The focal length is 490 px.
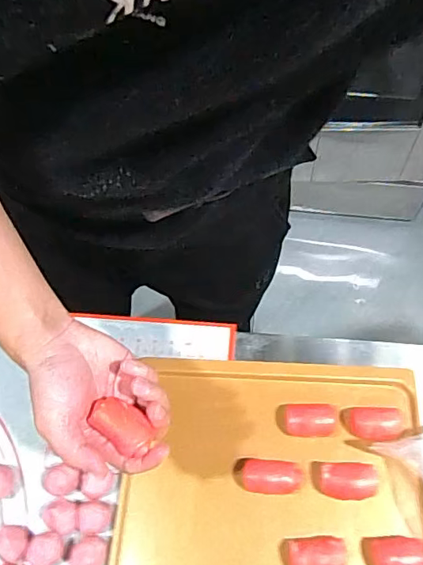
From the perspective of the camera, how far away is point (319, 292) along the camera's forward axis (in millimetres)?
1522

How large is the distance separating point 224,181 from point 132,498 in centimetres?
32.9

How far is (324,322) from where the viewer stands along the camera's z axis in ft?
4.822

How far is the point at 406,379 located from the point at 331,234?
115.0 cm

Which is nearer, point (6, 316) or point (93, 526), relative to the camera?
point (6, 316)

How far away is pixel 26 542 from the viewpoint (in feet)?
1.543

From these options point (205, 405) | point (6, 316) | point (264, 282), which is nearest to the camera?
point (6, 316)

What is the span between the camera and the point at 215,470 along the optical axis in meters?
0.514

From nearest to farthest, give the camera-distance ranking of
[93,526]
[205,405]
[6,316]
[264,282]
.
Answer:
[6,316], [93,526], [205,405], [264,282]

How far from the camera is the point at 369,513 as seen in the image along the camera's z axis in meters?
0.479

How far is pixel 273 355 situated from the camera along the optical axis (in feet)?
1.893

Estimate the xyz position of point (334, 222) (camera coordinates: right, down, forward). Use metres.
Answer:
(0.418, -0.201, 1.650)

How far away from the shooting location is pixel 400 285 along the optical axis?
5.051 feet

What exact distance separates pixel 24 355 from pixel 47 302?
4.8 centimetres

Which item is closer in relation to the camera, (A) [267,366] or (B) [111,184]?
(B) [111,184]

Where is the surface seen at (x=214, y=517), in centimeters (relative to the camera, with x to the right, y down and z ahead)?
(0.3, 24.0, 49.3)

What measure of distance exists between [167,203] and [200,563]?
1.142 feet

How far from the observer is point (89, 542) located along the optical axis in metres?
0.458

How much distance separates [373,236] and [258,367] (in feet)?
3.885

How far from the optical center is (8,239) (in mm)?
406

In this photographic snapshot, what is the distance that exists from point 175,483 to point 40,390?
205mm

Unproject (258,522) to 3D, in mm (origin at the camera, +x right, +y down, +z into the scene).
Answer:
(48, 244, 488)
